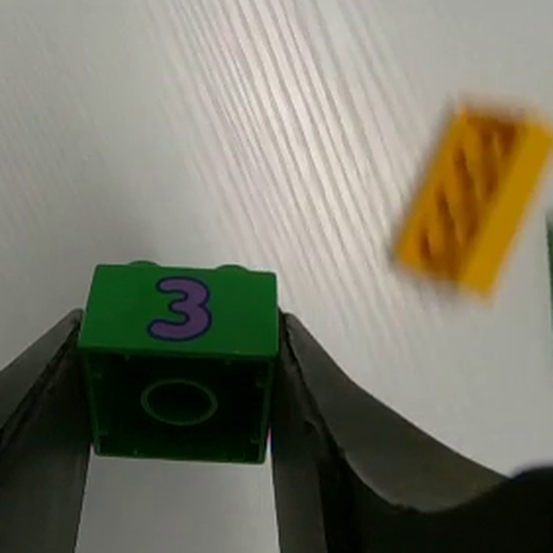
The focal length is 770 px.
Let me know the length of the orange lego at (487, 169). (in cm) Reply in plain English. The overall length of the orange lego at (487, 169) works out to 6.6 cm.
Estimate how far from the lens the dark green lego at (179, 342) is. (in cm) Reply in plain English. From where the picture was taken, the dark green lego at (179, 342) is about 12.1 cm away.
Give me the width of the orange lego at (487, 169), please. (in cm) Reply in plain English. In reality, the orange lego at (487, 169) is 3.7 cm wide.
